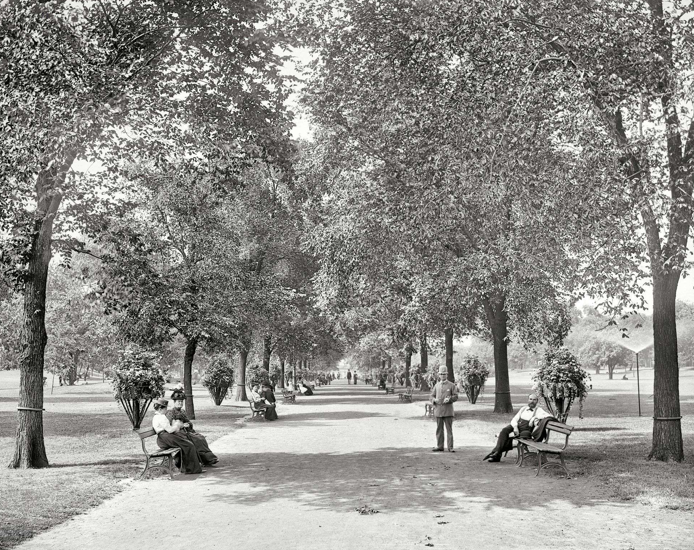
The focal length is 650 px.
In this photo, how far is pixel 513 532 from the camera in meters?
7.25

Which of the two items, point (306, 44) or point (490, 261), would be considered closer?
point (306, 44)

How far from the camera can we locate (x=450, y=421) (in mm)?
14474

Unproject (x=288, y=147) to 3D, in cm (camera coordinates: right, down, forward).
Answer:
(-119, -257, 1308)

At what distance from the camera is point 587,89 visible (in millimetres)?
10936

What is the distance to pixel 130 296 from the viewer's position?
12991 millimetres

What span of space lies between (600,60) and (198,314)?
14.7 m

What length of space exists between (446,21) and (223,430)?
44.6 feet

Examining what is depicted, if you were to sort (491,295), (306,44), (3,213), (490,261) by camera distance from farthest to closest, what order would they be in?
(491,295) → (490,261) → (306,44) → (3,213)

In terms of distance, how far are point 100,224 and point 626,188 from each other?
10.4 metres

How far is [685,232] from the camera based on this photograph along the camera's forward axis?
1200 centimetres

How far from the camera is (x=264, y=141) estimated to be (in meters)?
12.5

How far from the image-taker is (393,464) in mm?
12522

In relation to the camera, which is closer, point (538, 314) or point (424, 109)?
point (424, 109)

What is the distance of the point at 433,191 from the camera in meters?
12.1

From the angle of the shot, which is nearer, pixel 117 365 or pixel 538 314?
pixel 117 365

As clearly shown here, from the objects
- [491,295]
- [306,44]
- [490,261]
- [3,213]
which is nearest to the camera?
[3,213]

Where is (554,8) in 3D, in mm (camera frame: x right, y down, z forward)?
(3772, -4840, 11814)

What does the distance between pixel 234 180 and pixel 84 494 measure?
6476 millimetres

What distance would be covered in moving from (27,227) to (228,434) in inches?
383

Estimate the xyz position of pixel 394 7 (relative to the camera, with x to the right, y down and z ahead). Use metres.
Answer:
(0.99, -5.65, 13.73)

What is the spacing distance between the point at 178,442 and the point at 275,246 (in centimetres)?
2187

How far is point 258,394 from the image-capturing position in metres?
24.9
